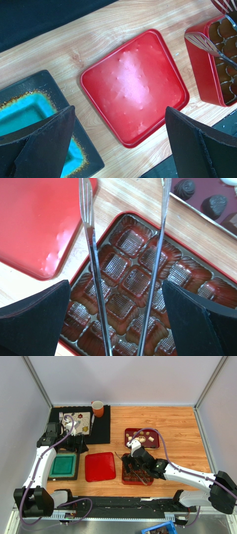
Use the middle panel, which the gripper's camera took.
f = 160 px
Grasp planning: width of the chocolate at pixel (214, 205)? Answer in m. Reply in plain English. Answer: Maybe 0.029 meters.
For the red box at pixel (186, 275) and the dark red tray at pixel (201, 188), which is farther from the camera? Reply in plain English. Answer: Looks like the dark red tray.
